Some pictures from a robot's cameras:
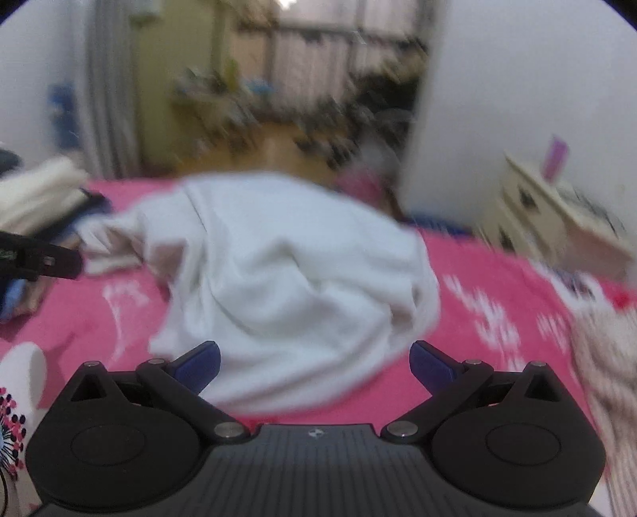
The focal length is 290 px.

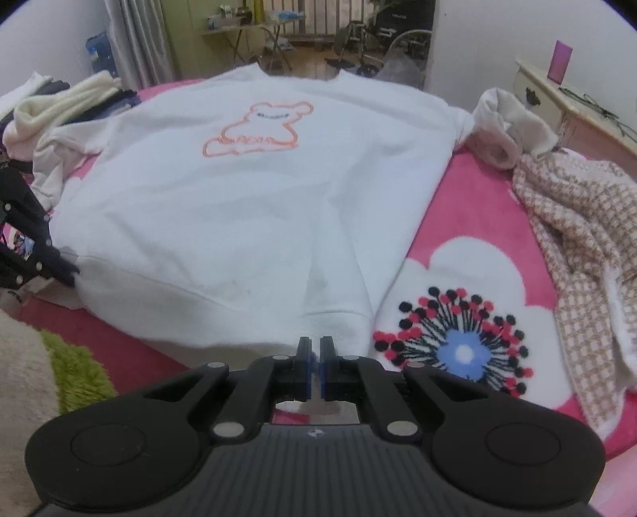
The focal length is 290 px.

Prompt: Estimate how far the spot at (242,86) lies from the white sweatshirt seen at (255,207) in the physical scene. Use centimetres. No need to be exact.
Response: 33 centimeters

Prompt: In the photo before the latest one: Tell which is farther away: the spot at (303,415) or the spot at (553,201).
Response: The spot at (553,201)

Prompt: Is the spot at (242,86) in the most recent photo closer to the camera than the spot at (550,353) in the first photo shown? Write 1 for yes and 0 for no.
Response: 0

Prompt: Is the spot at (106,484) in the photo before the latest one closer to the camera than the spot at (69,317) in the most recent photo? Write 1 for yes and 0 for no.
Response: 1

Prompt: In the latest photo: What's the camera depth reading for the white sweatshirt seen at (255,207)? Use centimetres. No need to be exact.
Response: 28 centimeters

